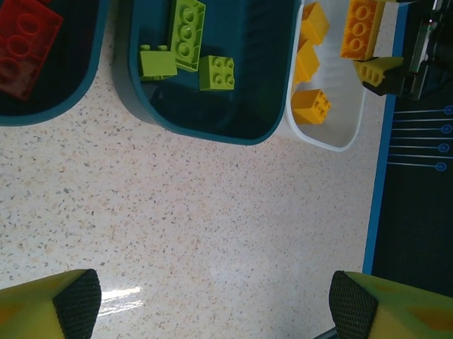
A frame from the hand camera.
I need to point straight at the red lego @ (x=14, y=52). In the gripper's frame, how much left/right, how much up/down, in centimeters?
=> Left: 13.0cm; up: 5.9cm.
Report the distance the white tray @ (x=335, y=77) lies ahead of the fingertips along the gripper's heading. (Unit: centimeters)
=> 37.8cm.
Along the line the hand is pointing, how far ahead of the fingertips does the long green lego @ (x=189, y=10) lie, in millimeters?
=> 246mm.
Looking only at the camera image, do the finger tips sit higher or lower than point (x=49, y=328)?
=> Higher.
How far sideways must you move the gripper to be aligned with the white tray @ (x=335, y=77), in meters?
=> Right: 0.173m.
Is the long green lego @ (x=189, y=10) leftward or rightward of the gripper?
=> Left.
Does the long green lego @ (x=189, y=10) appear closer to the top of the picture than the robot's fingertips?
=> Yes.
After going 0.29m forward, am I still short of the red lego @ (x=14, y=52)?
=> No.
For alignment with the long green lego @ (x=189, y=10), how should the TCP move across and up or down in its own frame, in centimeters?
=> Left: 2.5cm; up: 8.7cm.
